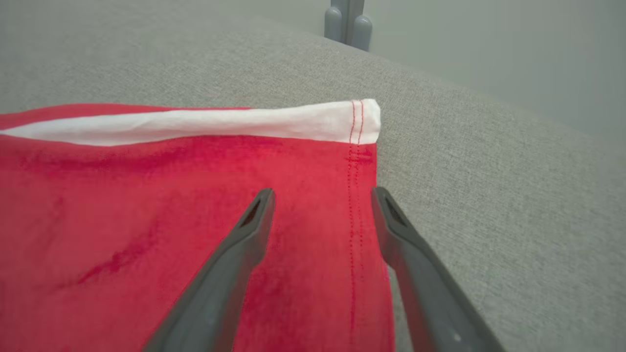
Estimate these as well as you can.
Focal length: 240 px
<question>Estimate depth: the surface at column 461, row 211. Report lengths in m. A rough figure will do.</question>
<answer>0.16 m</answer>
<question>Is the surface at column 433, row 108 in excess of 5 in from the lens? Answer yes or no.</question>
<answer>yes</answer>
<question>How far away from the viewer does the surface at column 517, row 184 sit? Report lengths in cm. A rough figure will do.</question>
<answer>17 cm</answer>
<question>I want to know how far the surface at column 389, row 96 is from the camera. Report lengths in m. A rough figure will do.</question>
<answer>0.21 m</answer>
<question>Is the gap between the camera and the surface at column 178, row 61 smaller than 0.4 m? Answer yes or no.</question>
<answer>yes</answer>
